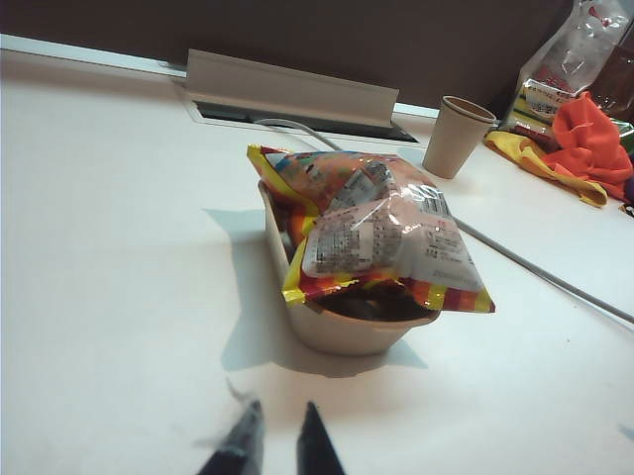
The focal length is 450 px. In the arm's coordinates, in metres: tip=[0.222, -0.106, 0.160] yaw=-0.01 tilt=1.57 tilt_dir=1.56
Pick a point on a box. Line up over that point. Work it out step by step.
Box: at (347, 326)
Going straight down, the gripper lands: below the image
Offset right in the image ≈ 0.046 m
Offset up in the image ≈ 0.145 m
Image right, in the arm's axes = (cos(yaw), sin(yaw)) = (cos(-0.01), sin(-0.01)) = (1.000, -0.010)
Image up, in the arm's axes = (-sin(yaw), cos(yaw)) = (0.010, 1.000)
Move = offset right × image right + offset up × image up = 0.046 × (1.000, -0.010) + 0.145 × (0.010, 1.000) = (0.047, 0.145) m
New position = tip + move = (0.222, -0.106) + (0.047, 0.145) = (0.269, 0.039) m
Length of the move = √(0.047² + 0.145²) = 0.152 m
Lined up before moving (within 0.02 m)? 0.152 ≥ 0.02, so no
